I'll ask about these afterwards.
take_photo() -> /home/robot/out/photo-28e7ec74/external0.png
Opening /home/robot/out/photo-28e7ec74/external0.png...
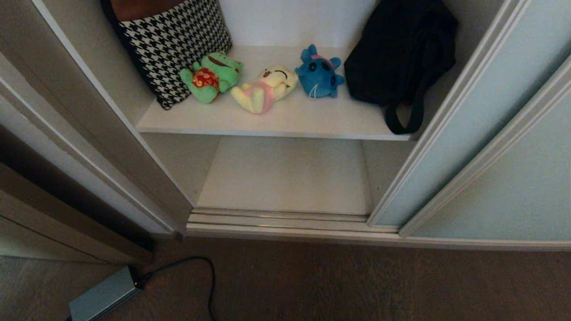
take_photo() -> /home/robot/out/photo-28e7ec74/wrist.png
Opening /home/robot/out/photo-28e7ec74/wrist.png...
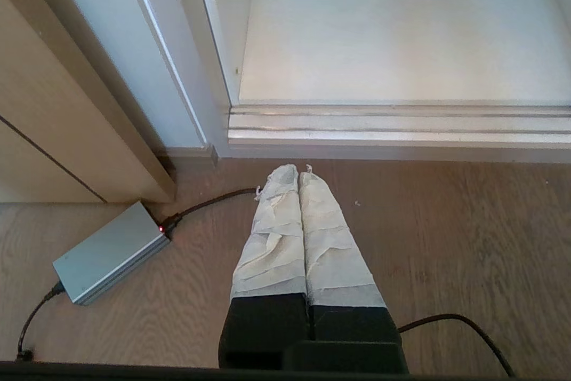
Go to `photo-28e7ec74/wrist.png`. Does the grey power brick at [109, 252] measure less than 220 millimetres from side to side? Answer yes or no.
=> yes
